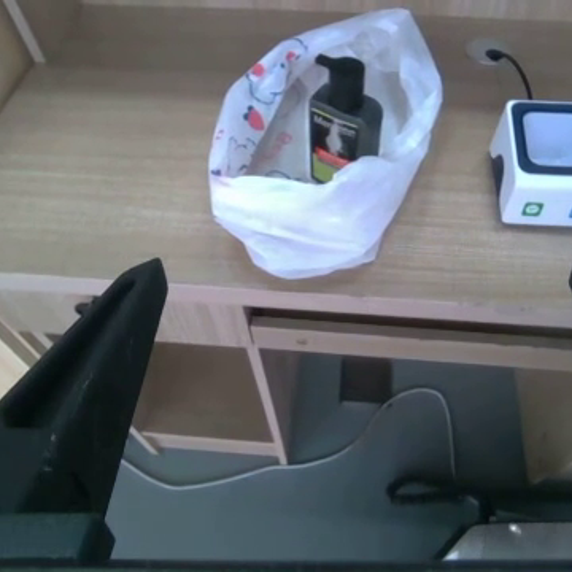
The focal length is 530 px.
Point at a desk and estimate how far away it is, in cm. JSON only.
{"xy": [96, 175], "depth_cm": 55.7}
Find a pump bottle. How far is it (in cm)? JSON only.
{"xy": [342, 118], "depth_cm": 46.4}
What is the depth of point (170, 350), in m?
1.095
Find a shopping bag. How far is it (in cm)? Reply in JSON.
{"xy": [304, 239], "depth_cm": 44.2}
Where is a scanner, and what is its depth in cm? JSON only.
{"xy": [556, 151], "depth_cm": 49.1}
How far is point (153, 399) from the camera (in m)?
1.042
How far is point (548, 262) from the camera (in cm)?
49.2
